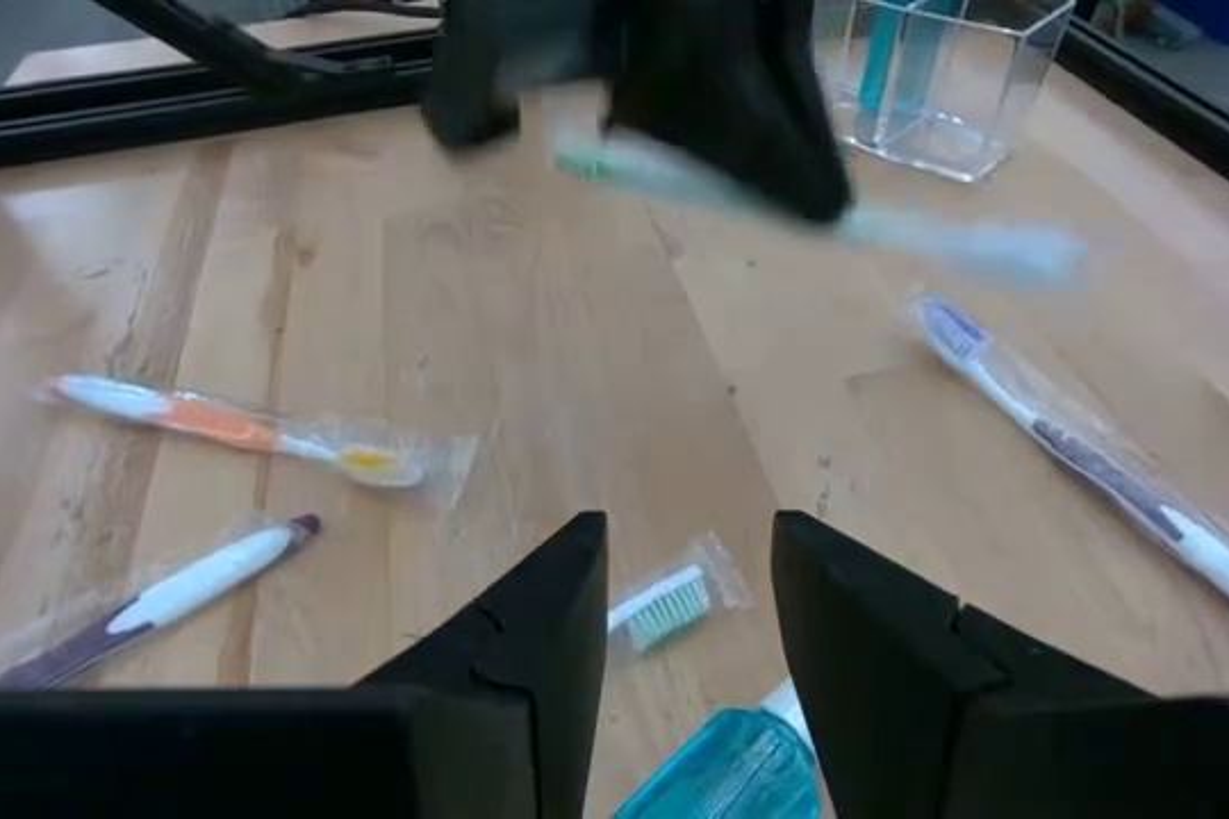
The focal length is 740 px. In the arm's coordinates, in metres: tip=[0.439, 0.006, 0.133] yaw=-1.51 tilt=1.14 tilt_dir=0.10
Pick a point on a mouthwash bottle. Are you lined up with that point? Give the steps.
Mouthwash bottle: at (718, 774)
Spot straight below the gripper: (699, 794)
Gap right in the picture: about 0.005 m
Gap up in the picture: about 0.005 m
Picture right, in the arm's axes = (cos(yaw), sin(yaw)) = (cos(-1.51), sin(-1.51)) = (0.061, -0.998)
Picture up, in the arm's axes = (-sin(yaw), cos(yaw)) = (0.998, 0.061)
Move = gap right * picture right + gap up * picture up = 0.005 * (0.061, -0.998) + 0.005 * (0.998, 0.061) = (0.005, -0.005) m
Goal = tip + move = (0.439, 0.006) + (0.005, -0.005) = (0.444, 0.001) m
Distance to move = sqrt(0.005^2 + (-0.005)^2) = 0.007 m
Lined up (within 0.02 m)? 0.007 < 0.02, so yes
